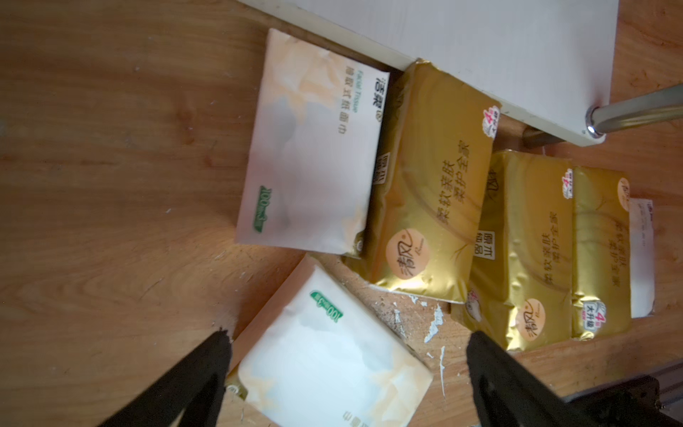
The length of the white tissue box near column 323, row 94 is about 5 in.
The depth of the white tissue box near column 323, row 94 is 6 in.
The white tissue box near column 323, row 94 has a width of 3 in.
